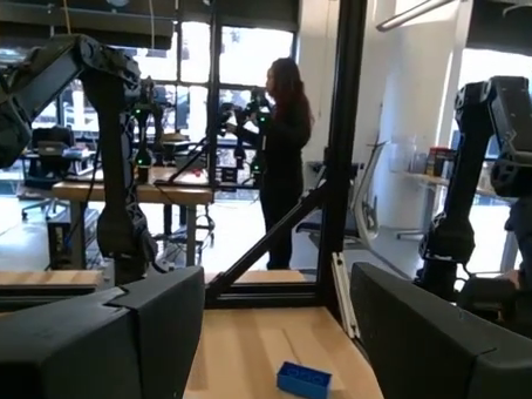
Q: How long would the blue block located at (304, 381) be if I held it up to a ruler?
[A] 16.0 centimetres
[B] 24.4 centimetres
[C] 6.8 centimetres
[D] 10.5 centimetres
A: C
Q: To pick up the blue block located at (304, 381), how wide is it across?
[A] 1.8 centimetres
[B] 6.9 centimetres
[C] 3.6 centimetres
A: C
